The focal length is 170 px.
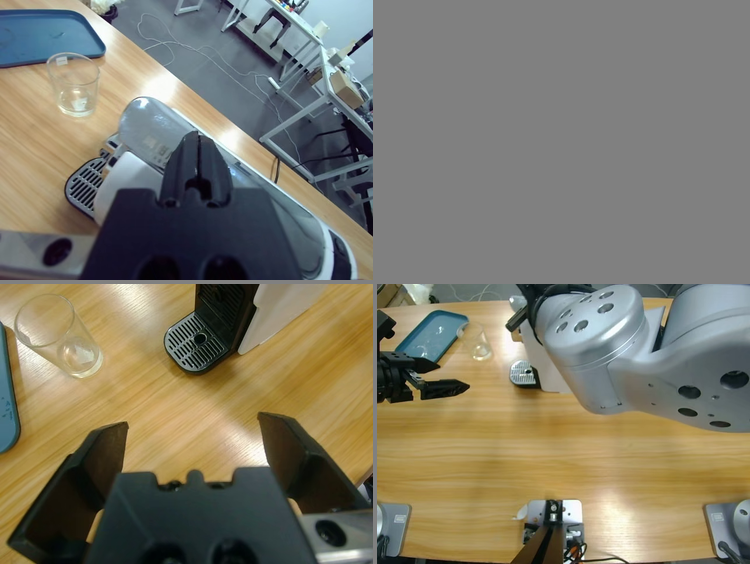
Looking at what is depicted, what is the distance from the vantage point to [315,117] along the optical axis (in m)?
2.809

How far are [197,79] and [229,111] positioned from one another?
1.702ft

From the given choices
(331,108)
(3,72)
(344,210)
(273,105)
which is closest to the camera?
(3,72)

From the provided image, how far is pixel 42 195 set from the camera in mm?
235

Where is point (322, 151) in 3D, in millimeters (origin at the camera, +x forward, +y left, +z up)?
(2420, -1854, -39)

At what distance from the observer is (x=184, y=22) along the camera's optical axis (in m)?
2.477

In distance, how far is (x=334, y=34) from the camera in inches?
131.58

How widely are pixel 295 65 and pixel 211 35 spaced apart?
1.647 m

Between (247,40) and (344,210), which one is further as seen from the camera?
(247,40)

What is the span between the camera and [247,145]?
49.1 cm

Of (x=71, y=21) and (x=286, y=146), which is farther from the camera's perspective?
(x=286, y=146)

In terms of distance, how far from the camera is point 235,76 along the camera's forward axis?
7.731ft

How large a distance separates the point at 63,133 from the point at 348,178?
2725mm

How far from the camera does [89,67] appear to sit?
29.4cm

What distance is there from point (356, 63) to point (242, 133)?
14.903 feet

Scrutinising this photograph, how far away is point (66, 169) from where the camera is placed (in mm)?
263

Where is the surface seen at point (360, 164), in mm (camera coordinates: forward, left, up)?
(1570, -1575, -150)

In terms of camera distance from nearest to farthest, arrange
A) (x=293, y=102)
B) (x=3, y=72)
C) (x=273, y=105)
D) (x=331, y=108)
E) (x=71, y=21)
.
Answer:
(x=3, y=72)
(x=71, y=21)
(x=273, y=105)
(x=293, y=102)
(x=331, y=108)

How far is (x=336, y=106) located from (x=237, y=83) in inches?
49.22

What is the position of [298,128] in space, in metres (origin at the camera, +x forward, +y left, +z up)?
(2.412, -1.500, 0.279)

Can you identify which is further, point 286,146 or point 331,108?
point 331,108

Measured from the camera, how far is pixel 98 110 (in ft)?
1.093

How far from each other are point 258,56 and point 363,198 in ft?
8.769
